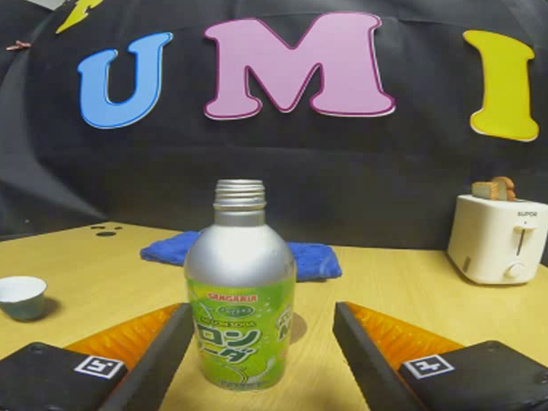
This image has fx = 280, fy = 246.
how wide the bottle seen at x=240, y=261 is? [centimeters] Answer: Approximately 6.5 cm.
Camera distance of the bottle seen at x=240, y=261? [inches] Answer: Roughly 6.1 in.
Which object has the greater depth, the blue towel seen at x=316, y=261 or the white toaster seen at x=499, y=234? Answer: The blue towel.
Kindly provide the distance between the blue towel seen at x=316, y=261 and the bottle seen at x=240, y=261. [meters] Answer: It comes to 0.317 m.
